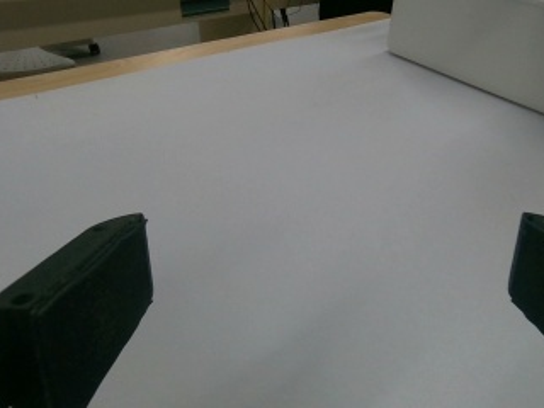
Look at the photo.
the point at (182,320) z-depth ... 176 millimeters.
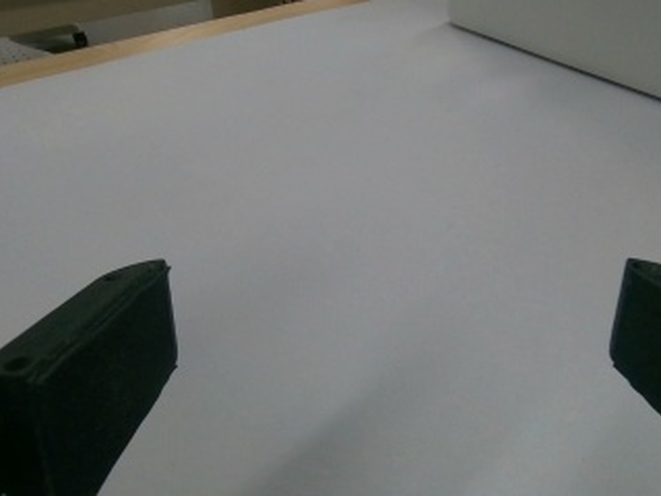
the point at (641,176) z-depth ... 258 millimeters.
